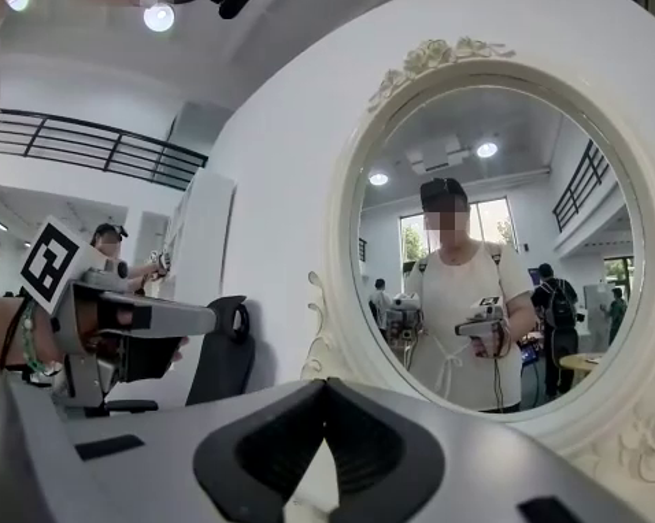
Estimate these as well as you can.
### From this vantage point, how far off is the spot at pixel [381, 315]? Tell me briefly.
The distance between the lens and the spot at pixel [381, 315] is 32.9 centimetres.

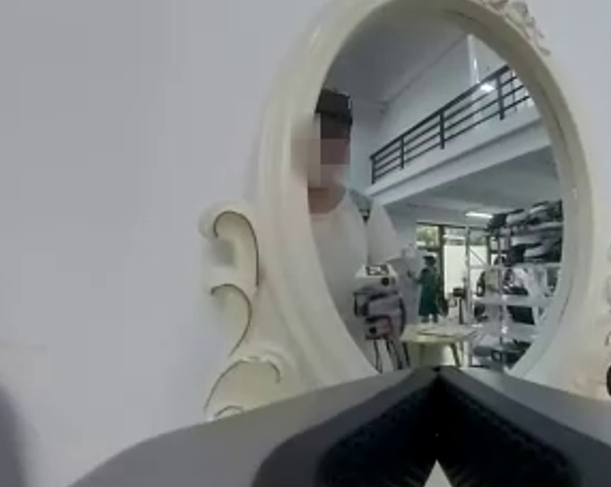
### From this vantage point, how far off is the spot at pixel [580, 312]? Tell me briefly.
The distance between the lens and the spot at pixel [580, 312] is 37.4 centimetres.

